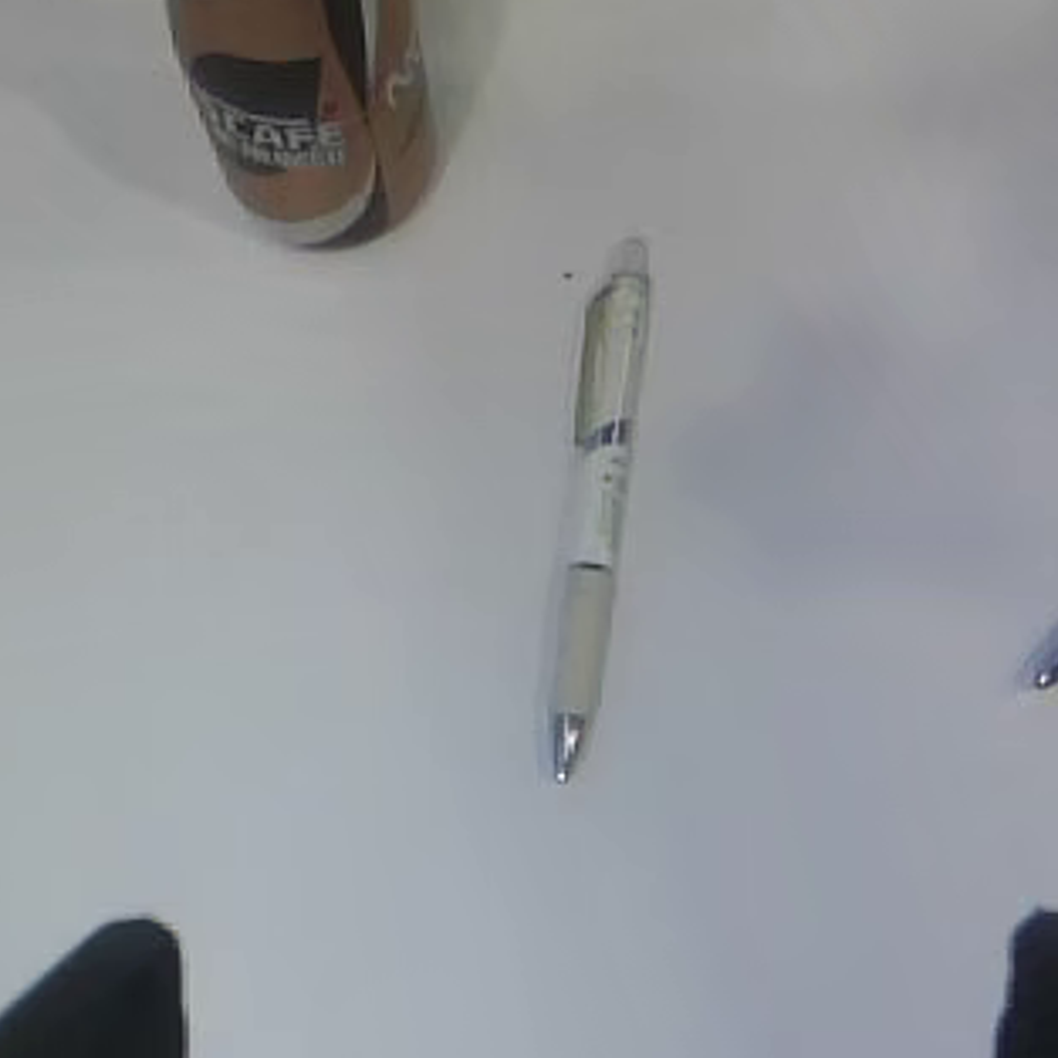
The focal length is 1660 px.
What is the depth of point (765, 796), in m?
0.408
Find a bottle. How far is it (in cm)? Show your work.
Pixel: (292, 8)
Edges: (176, 57), (415, 12)
Size in the image = sqrt((415 - 176)**2 + (57 - 12)**2) = 243 px
True size ~ 5.6 cm
Depth = focal length * true size / size in the image = 1660 * 5.6 / 243 = 38.3 cm
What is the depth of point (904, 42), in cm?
46.8
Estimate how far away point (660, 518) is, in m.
0.428
